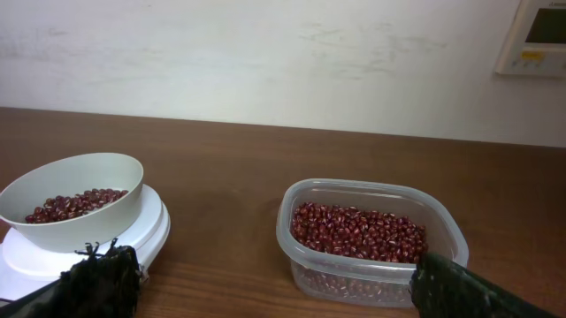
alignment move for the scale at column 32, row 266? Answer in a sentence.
You'd go 8.7 inches to the left and 4.8 inches down.
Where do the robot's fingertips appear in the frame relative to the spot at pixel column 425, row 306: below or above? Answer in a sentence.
In the frame, the robot's fingertips are above the spot at pixel column 425, row 306.
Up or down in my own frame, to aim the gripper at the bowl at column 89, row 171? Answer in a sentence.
To aim directly at the bowl at column 89, row 171, the end effector must shift, in its own frame, down.
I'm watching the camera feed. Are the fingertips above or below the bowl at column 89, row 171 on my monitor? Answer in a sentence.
In the photo, the fingertips are below the bowl at column 89, row 171.
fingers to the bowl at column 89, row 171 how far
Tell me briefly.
About 12.5 inches straight-line.
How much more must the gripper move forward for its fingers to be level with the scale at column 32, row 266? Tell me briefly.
Looks like 4.6 inches.
